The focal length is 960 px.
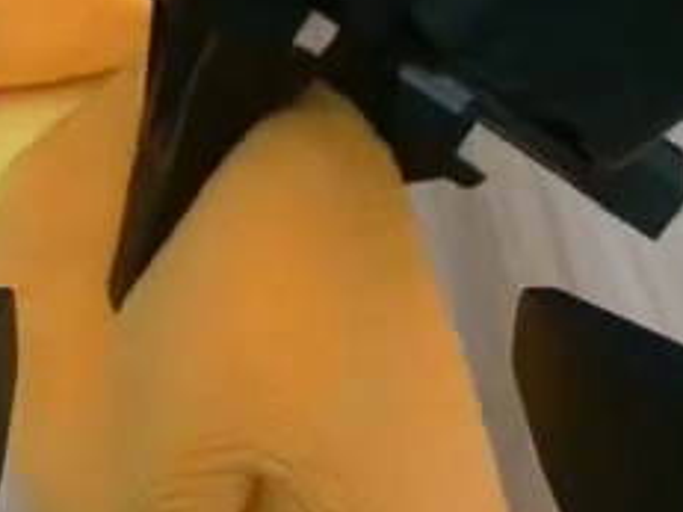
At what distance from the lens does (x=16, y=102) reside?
1.164ft

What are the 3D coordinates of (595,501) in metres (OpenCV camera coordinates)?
(0.023, 0.023, 0.098)

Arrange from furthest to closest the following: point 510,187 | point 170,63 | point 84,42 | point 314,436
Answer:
1. point 510,187
2. point 84,42
3. point 170,63
4. point 314,436

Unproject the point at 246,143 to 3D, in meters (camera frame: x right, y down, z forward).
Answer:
(-0.019, -0.023, 0.193)

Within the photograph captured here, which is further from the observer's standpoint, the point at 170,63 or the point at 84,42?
the point at 84,42

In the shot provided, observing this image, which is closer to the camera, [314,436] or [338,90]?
[314,436]

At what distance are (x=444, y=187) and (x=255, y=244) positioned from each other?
24.2cm

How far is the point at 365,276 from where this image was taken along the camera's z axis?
0.583ft

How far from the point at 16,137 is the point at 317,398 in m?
0.228

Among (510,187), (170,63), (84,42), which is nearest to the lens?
(170,63)

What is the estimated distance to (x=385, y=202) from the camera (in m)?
0.187

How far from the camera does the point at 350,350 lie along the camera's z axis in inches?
6.71

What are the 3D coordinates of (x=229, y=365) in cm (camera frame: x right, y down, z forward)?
(-2.0, 1.9, 16.6)

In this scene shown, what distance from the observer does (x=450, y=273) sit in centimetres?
38.9

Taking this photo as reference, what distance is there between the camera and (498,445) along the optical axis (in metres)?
0.354

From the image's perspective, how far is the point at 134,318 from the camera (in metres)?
0.187

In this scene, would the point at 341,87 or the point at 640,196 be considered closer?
the point at 341,87

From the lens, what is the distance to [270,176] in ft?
0.610

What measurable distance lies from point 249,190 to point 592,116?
0.065m

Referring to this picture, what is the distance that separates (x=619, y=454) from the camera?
94 mm

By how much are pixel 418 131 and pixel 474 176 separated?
0.021m

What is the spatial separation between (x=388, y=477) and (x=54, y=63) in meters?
0.247
